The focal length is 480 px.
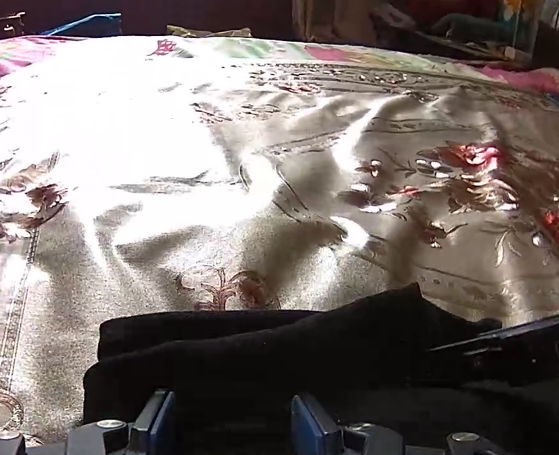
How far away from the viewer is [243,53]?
0.90m

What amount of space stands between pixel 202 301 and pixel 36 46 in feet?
3.25

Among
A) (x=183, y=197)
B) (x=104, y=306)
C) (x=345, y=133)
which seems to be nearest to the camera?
(x=104, y=306)

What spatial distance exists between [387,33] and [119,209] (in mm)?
2018

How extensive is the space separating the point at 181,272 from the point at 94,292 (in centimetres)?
5.0

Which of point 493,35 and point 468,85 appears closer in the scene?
point 468,85

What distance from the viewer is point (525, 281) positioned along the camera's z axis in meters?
0.31

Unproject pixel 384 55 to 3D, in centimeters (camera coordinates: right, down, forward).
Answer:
(26.1, -42.3, 110.2)

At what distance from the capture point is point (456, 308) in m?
0.28

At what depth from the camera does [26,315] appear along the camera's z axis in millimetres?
219

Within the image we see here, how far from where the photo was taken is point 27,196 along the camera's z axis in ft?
1.06

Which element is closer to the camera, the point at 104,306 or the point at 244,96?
the point at 104,306

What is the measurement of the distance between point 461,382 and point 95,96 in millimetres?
546

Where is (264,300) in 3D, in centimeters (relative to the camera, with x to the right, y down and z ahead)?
(-0.8, 3.8, 24.9)

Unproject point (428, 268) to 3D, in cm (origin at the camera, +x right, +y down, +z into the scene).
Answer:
(10.1, 2.5, 31.2)

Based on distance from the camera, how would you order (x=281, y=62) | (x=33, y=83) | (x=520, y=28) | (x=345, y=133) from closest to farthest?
(x=345, y=133) → (x=33, y=83) → (x=281, y=62) → (x=520, y=28)

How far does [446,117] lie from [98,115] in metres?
0.47

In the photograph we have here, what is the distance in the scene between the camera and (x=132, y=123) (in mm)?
478

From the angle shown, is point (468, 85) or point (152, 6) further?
point (152, 6)

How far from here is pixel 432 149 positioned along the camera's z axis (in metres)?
0.53

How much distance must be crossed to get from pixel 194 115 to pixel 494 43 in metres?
1.70

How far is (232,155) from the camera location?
0.42m

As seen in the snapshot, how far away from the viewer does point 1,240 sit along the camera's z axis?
274mm
